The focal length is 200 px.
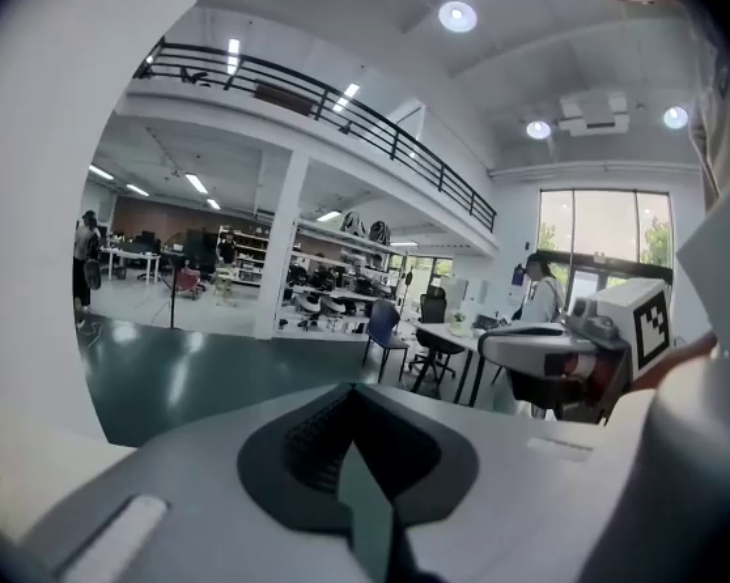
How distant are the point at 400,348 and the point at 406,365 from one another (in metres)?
0.597

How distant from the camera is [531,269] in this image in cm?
112.4

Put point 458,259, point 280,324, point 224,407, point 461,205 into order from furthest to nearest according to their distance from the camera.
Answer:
point 458,259 → point 461,205 → point 280,324 → point 224,407

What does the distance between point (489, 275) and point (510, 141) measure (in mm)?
3521

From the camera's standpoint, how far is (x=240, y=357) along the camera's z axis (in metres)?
1.676

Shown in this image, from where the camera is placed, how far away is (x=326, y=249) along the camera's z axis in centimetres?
415.2

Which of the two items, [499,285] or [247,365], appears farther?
[499,285]

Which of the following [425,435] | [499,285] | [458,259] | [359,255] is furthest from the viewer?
[458,259]

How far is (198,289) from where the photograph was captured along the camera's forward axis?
355.8 centimetres

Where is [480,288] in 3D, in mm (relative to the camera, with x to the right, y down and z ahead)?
(2972, -81, 4751)

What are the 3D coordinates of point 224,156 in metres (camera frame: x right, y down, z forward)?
(-2.084, -2.066, 2.212)

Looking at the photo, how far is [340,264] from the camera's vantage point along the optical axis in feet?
8.790

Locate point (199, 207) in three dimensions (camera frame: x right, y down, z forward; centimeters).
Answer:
(-374.9, -195.4, 344.9)

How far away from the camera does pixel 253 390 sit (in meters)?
1.298

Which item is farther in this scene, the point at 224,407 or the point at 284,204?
the point at 284,204

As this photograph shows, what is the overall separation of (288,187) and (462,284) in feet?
15.066

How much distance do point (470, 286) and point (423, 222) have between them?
2.277 meters

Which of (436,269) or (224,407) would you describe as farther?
(436,269)

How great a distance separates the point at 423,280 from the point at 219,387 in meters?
4.974

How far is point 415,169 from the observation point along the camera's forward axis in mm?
3030

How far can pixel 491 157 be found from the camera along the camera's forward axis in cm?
405.8

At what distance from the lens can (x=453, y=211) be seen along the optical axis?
11.041 ft

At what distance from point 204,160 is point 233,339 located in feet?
9.717
